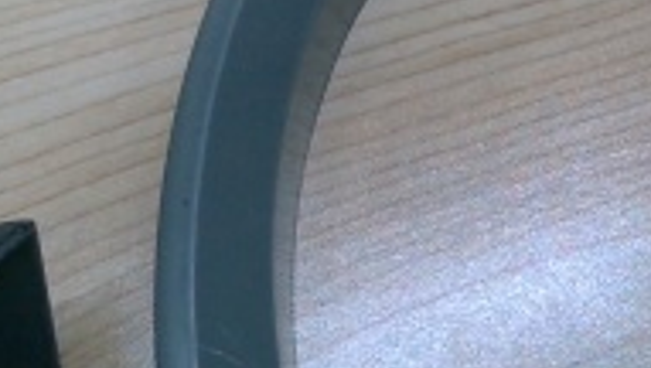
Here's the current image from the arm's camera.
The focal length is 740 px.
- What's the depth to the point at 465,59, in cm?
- About 12 cm.
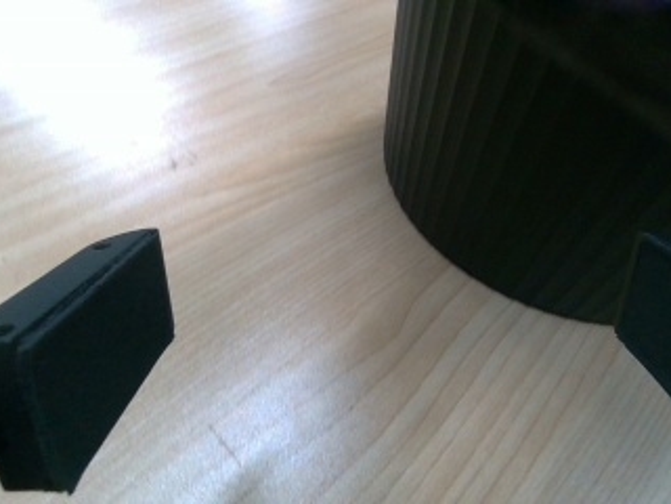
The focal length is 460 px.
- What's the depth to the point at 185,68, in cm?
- About 28 cm.
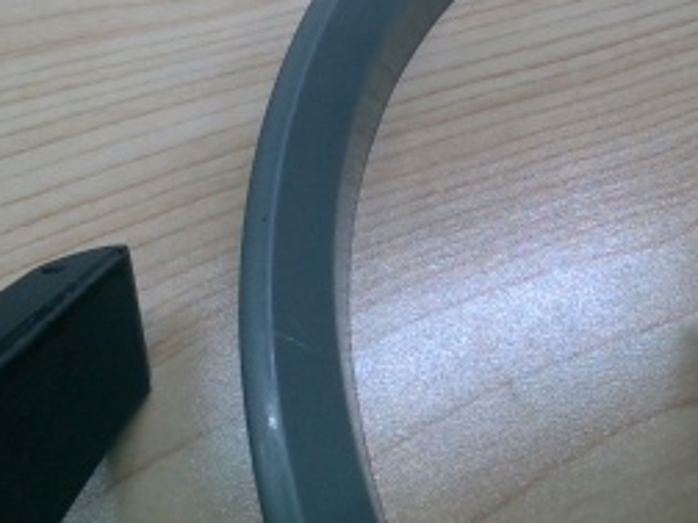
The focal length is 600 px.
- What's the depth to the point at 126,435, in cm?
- About 9 cm.
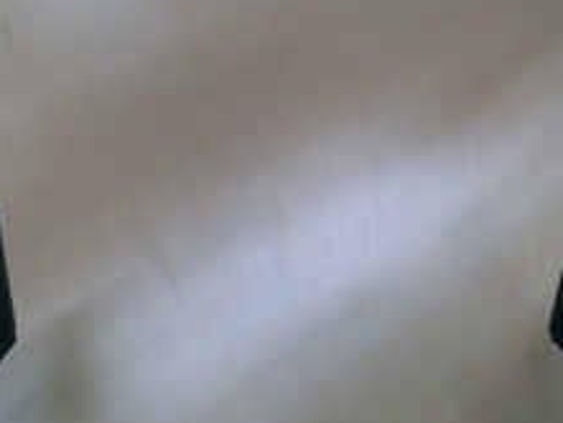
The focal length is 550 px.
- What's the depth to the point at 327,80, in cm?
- About 14 cm.
